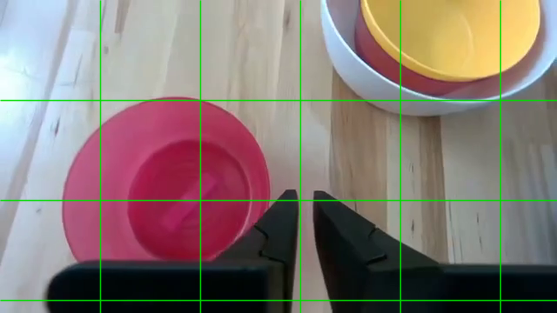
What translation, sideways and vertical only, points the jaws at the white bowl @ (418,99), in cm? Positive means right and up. [7.8, 3.0]
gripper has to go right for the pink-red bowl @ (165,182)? no
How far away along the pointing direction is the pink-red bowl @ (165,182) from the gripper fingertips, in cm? 9.8
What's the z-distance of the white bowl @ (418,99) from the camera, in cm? 18.0
